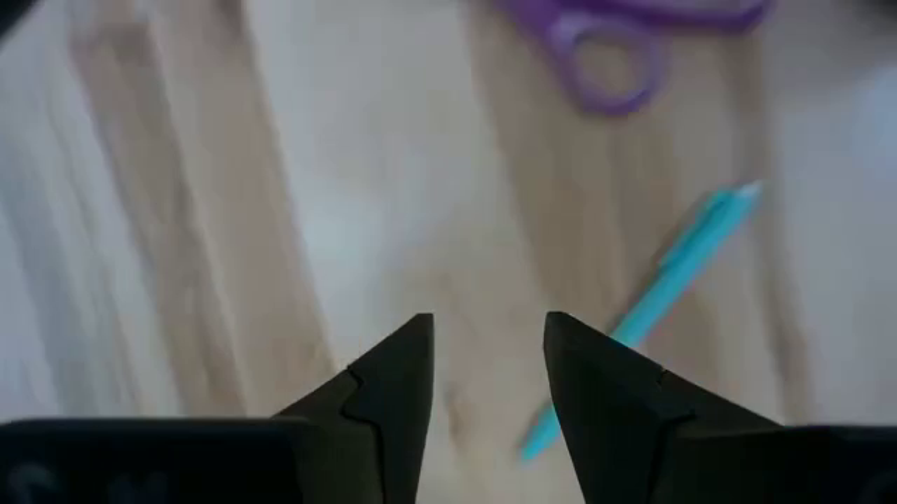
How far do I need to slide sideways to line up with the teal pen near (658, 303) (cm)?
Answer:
Right 7.3 centimetres
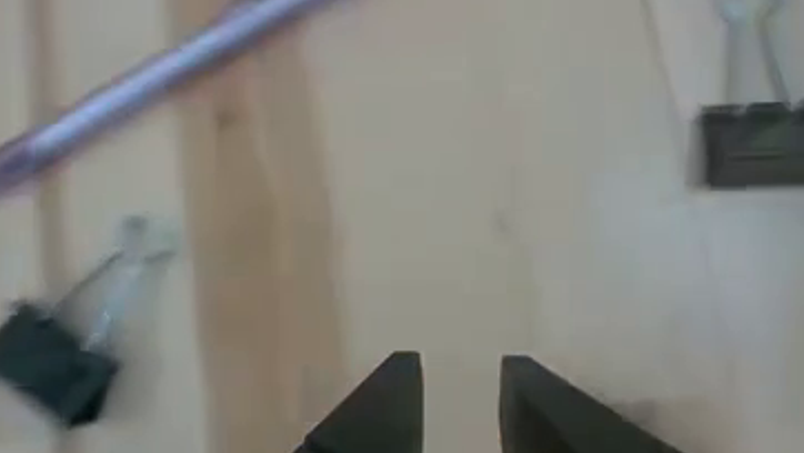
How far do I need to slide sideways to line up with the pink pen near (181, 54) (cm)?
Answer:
Left 7.1 centimetres
